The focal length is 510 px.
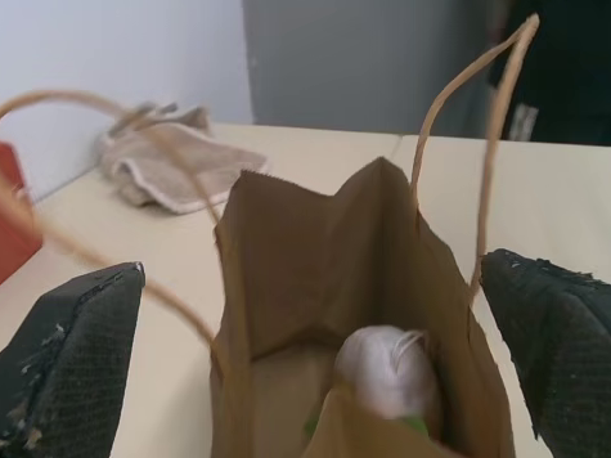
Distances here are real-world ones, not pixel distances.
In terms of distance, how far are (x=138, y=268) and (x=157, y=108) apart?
0.68m

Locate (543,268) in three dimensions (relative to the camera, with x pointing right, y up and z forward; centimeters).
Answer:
(4.0, -0.7, 8.8)

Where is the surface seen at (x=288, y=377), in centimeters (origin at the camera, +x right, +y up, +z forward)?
(-1.1, -9.7, 32.8)

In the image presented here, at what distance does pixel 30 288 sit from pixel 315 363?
0.29m

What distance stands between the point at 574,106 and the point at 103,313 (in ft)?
3.32

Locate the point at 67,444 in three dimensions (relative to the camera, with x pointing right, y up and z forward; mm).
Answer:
(-31, -28, 64)

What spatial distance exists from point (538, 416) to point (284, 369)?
26.1 centimetres

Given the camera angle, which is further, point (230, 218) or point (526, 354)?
point (230, 218)

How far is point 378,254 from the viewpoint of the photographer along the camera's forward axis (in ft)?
1.00

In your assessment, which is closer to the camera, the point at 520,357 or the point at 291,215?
the point at 520,357

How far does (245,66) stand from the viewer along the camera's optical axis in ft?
3.26

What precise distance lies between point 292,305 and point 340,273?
3.7 centimetres

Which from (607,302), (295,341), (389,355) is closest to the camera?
(607,302)

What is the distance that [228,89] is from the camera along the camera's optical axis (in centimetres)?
95.4

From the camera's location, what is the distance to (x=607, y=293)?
75 millimetres

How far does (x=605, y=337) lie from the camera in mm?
68

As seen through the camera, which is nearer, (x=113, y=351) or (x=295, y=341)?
(x=113, y=351)

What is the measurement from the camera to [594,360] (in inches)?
2.75

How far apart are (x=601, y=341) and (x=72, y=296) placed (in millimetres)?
75

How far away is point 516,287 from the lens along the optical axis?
0.09 meters

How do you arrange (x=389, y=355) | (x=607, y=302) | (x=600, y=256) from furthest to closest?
(x=600, y=256)
(x=389, y=355)
(x=607, y=302)

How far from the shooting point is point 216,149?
25.71 inches

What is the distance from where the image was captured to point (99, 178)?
64.5cm
